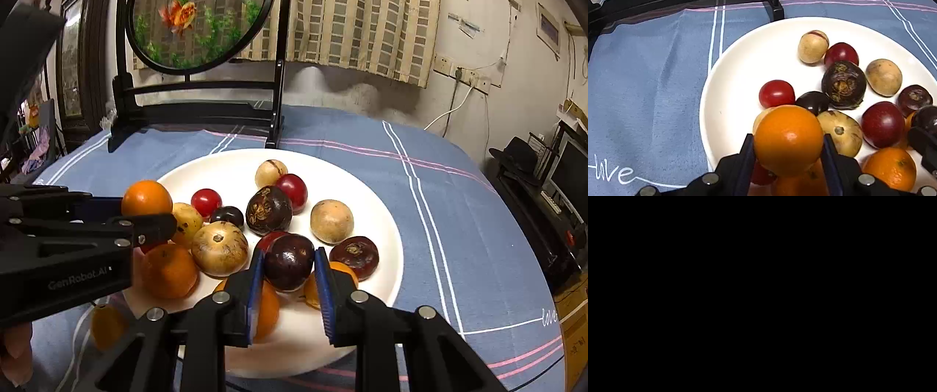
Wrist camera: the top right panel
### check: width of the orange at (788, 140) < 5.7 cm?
yes

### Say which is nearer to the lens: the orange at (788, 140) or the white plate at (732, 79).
orange

